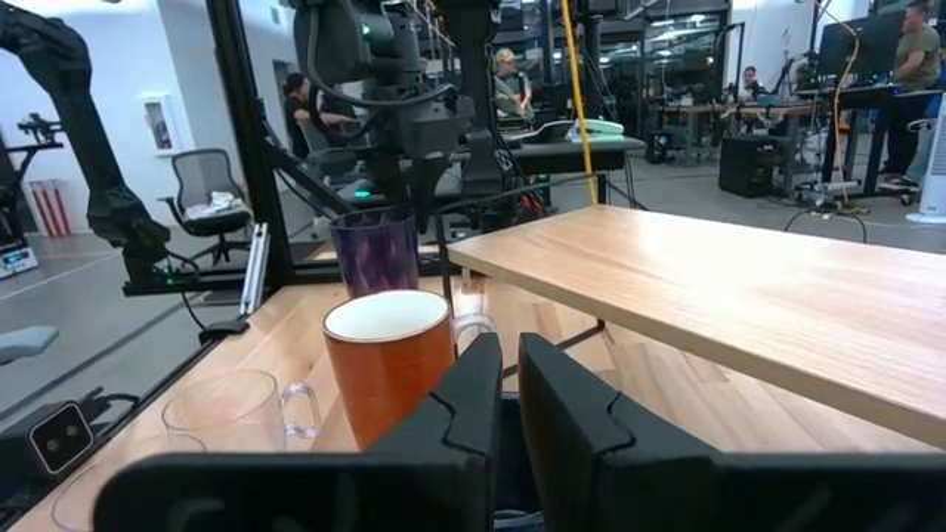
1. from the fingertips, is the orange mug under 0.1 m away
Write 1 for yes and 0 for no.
0
